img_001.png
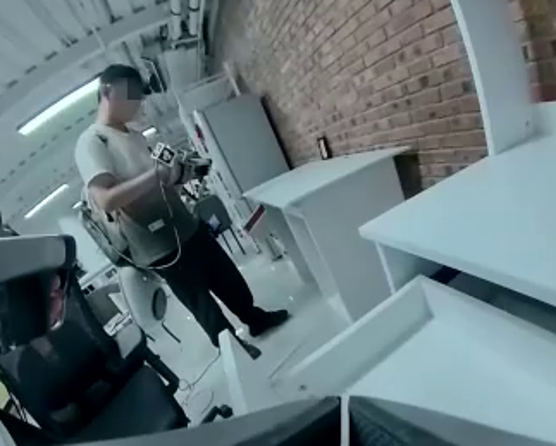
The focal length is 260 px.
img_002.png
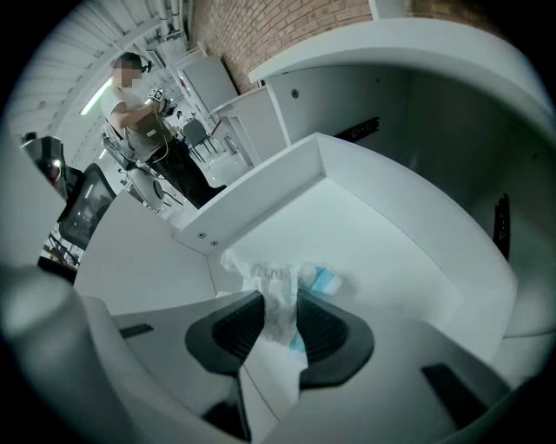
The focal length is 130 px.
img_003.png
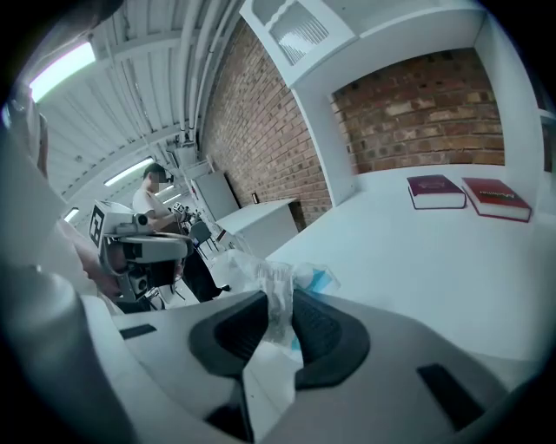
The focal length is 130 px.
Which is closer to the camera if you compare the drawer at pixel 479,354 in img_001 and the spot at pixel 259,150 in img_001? The drawer at pixel 479,354 in img_001.
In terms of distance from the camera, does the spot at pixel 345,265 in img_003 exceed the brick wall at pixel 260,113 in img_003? No.
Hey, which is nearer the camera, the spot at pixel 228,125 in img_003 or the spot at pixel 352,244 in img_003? The spot at pixel 352,244 in img_003.
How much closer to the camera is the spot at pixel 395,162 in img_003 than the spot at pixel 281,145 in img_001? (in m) 2.11 meters.
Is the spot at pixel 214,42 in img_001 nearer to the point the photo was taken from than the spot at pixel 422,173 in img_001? No.
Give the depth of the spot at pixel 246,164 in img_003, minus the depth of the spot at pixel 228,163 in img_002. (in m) -0.30 meters.
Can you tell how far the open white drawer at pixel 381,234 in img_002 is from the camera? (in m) 0.16 meters.
